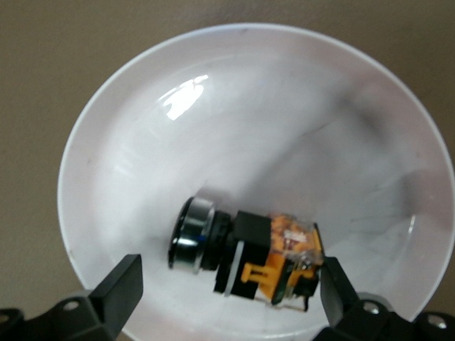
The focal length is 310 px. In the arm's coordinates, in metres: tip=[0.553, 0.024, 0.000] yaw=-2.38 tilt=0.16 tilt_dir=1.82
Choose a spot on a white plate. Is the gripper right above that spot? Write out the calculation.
White plate: at (118, 159)
Going straight down, the gripper lands at: (235, 259)
Error right in the image ≈ -0.058 m
Error up in the image ≈ 0.058 m
Image right, in the arm's axes = (cos(yaw), sin(yaw)) = (cos(-2.38), sin(-2.38)) = (-0.724, -0.690)
Image up, in the arm's axes = (-sin(yaw), cos(yaw)) = (0.690, -0.724)
Move = error right · image right + error up · image up = -0.058 · (-0.724, -0.690) + 0.058 · (0.690, -0.724) = (0.082, -0.002) m
Target = tip + move = (0.553, 0.024) + (0.082, -0.002) = (0.635, 0.022) m
Distance to move = √(0.082² + (-0.002)²) = 0.082 m
Lined up (within 0.02 m)? 0.082 ≥ 0.02, so no
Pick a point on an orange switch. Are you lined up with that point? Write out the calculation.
Orange switch: at (253, 258)
Going straight down, the gripper lands at: (235, 259)
Error right in the image ≈ 0.013 m
Error up in the image ≈ 0.024 m
Image right, in the arm's axes = (cos(yaw), sin(yaw)) = (cos(-2.38), sin(-2.38)) = (-0.724, -0.690)
Image up, in the arm's axes = (-sin(yaw), cos(yaw)) = (0.690, -0.724)
Move = error right · image right + error up · image up = 0.013 · (-0.724, -0.690) + 0.024 · (0.690, -0.724) = (0.007, -0.026) m
Target = tip + move = (0.553, 0.024) + (0.007, -0.026) = (0.560, -0.002) m
Distance to move = √(0.007² + (-0.026)²) = 0.027 m
Lined up (within 0.02 m)? 0.027 ≥ 0.02, so no
